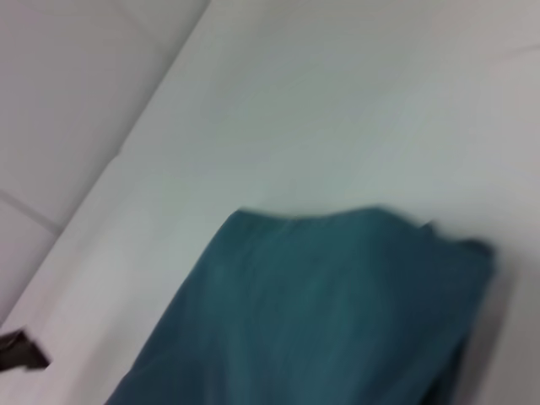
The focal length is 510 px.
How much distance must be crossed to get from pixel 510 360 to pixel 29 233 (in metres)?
0.776

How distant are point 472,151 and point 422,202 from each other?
0.049 m

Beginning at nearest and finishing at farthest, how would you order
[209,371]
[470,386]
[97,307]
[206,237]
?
[470,386] → [209,371] → [206,237] → [97,307]

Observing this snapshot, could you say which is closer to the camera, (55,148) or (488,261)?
(488,261)

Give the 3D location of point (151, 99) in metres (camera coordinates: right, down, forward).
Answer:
(-0.227, -0.194, 0.945)

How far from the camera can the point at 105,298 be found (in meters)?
0.606

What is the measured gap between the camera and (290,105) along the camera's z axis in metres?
0.570

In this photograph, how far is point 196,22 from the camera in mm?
1041

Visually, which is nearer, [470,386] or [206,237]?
[470,386]

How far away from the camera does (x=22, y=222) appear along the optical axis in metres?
0.830

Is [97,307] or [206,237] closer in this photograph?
[206,237]

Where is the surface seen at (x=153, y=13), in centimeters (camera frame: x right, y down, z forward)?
(-22.9, -36.3, 97.7)

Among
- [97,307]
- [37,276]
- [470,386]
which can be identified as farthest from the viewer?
[37,276]

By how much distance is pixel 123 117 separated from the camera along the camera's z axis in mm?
942

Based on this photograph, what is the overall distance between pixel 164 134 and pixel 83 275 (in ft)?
0.800

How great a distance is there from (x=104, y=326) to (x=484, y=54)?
0.462 meters

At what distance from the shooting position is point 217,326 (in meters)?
0.411

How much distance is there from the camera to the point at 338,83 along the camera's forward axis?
529 mm

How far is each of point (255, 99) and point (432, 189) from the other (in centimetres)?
33.7

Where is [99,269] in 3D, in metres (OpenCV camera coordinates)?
(-0.228, 0.084, 0.667)

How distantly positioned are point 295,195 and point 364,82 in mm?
133

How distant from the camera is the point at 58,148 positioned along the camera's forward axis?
86.4cm

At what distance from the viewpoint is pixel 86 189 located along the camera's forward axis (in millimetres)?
896
